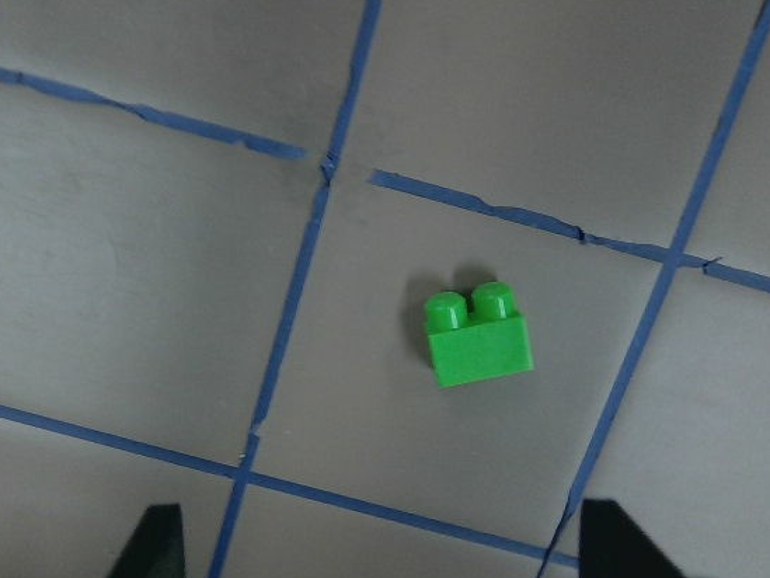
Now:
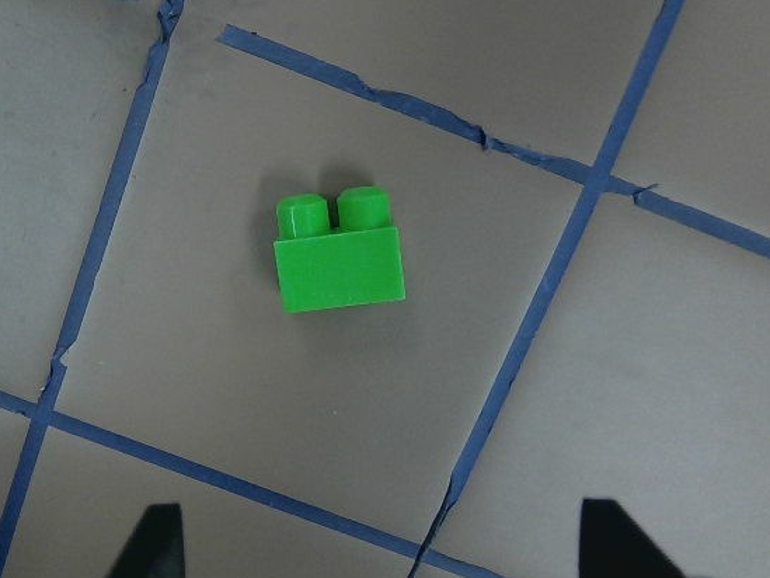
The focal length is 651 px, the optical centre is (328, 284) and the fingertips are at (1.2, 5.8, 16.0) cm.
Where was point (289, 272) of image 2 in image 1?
[442, 357]
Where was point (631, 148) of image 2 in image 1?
[699, 231]
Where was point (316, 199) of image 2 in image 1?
[457, 298]
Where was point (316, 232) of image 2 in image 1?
[460, 325]
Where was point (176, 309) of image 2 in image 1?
[344, 387]
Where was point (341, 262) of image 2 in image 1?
[482, 346]
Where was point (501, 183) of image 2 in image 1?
[597, 268]
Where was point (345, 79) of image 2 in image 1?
[470, 201]
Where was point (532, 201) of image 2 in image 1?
[622, 279]
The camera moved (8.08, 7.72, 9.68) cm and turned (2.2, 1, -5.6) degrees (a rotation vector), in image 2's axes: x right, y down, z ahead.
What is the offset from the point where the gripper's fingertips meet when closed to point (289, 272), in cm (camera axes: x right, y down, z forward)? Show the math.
Same point in image 1: (442, 357)
Lens distortion: small
Without the rotation = (442, 357) rotated by (-2.2, -1, 5.6) degrees = (422, 392)
Shift in x = 422 - 289 = 133 px
Pixels from centre = 422 - 328 = 94 px
Depth = (focal length · move right - pixels from centre · move ahead) / shift = (651 · 8.08 - 94 · 9.68) / 133 = (5260.08 - 909.92) / 133 = 4350.16 / 133 = 32.7 cm
Right of the camera = (x - centre x) · depth / focal length = (289 - 328) · 32.7 / 651 = -2.0 cm
Down from the camera = (y - centre y) · depth / focal length = (272 - 284) · 32.7 / 651 = -0.6 cm
From the fingertips = (right, down, depth) - fingertips = (-2.0, -0.6, 32.7) - (1.2, 5.8, 16.0) = (-3.2, -6.4, 16.7) cm
Would the fingertips close on that exact spot? no
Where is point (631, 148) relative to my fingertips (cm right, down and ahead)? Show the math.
Same point in image 1: (699, 231)
Lens distortion: small
Without the rotation = (699, 231) rotated by (-2.2, -1, 5.6) degrees = (686, 292)
Shift in y = 292 - 148 = 144 px
Pixels from centre = 292 - 284 = 8 px
Depth = (focal length · move down - pixels from centre · move ahead) / shift = (651 · 7.72 - 8 · 9.68) / 144 = (5025.72 - 77.44) / 144 = 4948.28 / 144 = 34.4 cm
Right of the camera = (x - centre x) · depth / focal length = (631 - 328) · 34.4 / 651 = 16.0 cm
Down from the camera = (y - centre y) · depth / focal length = (148 - 284) · 34.4 / 651 = -7.2 cm
From the fingertips = (right, down, depth) - fingertips = (16.0, -7.2, 34.4) - (1.2, 5.8, 16.0) = (14.8, -13.0, 18.4) cm
Would the fingertips close on that exact spot? no
